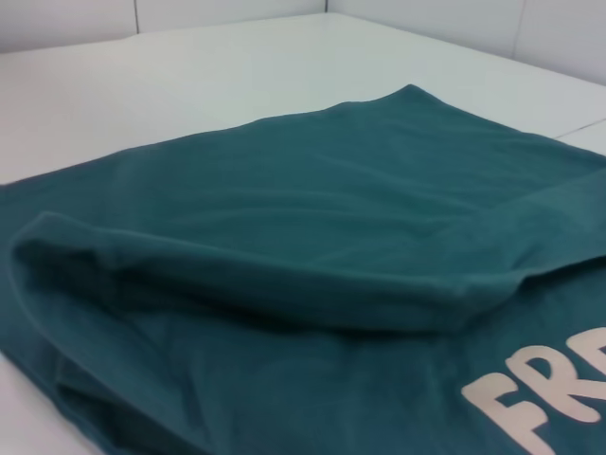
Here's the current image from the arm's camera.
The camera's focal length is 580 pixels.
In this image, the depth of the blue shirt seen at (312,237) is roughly 398 mm.
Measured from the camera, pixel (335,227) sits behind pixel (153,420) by 156 mm.
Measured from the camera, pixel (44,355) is 290 mm away.
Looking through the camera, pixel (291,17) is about 1047 mm away.
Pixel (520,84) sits 748 mm from the camera.
